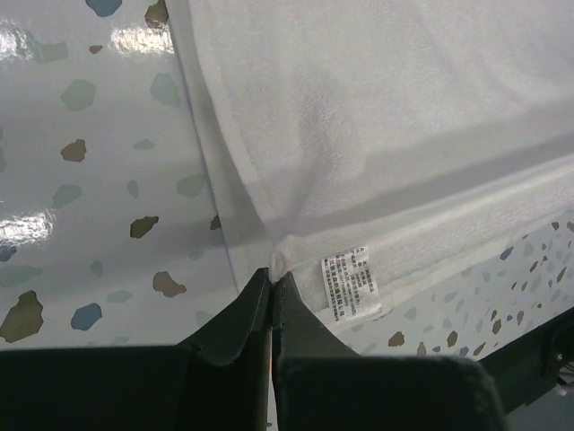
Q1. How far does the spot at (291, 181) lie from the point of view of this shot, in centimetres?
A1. 19.5cm

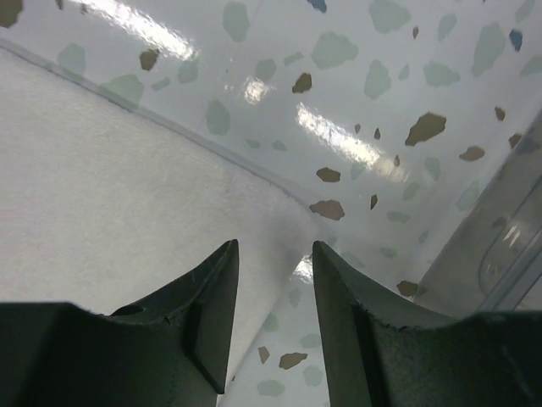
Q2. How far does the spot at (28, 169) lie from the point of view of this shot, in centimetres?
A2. 18.8cm

